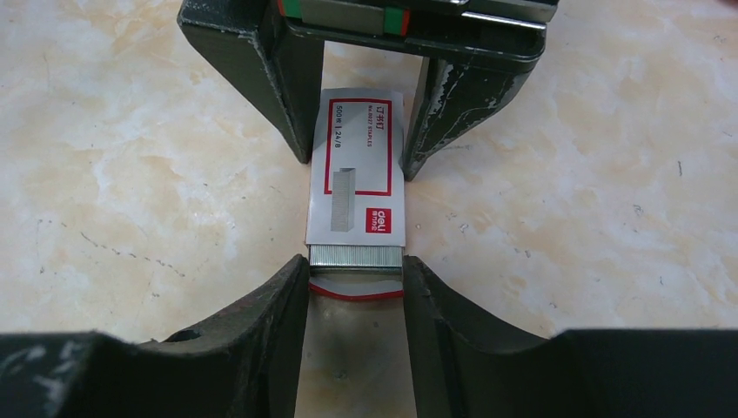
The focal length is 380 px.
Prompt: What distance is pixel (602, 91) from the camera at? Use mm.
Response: Roughly 181 mm.

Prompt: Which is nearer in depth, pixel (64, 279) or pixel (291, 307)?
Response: The nearer one is pixel (291, 307).

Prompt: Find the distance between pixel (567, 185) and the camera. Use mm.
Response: The camera is 166 mm from pixel (567, 185).

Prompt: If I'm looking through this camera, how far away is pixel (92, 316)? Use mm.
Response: 146 mm, roughly.

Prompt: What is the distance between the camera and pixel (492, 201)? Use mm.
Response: 163 mm or so.

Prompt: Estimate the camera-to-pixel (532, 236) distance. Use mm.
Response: About 158 mm from the camera.

